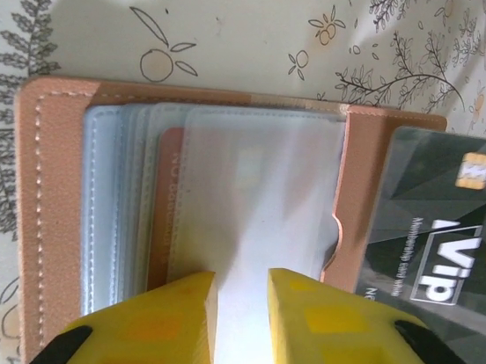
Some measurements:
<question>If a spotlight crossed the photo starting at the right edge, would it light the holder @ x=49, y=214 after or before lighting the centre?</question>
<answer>After.</answer>
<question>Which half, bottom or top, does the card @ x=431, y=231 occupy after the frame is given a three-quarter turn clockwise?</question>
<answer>Top.</answer>
